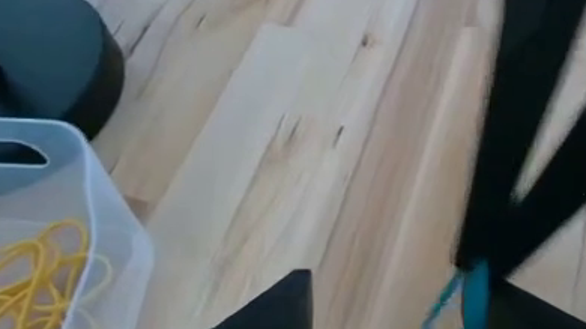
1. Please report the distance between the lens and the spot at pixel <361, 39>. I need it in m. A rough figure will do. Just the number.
0.32
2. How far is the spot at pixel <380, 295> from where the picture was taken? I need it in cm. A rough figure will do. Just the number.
23
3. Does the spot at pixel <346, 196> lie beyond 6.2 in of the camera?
Yes.
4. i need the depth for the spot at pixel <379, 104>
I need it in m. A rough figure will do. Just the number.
0.29
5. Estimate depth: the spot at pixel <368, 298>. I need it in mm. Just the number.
227
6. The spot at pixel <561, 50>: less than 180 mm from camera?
Yes.
